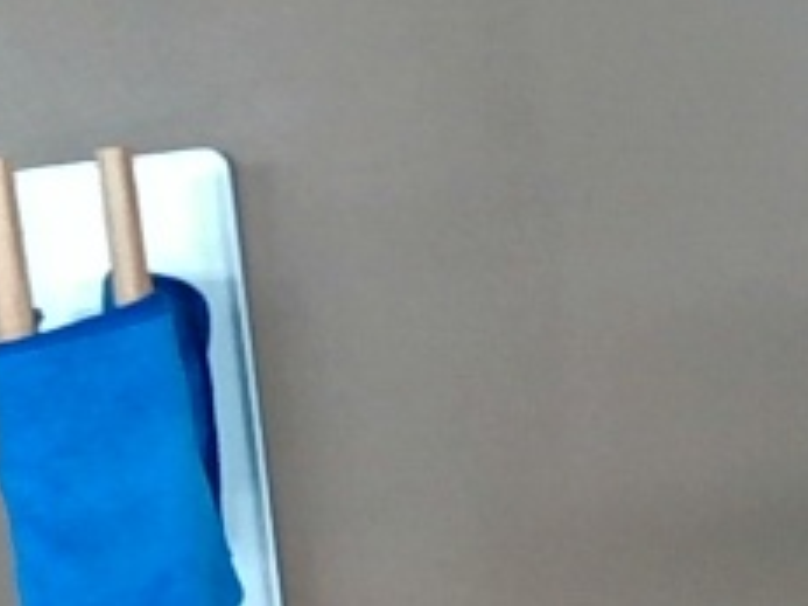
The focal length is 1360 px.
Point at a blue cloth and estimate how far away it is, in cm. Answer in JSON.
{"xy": [103, 408], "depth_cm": 53.0}
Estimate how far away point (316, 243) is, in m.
0.64
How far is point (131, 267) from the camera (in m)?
0.54
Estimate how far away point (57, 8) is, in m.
0.63
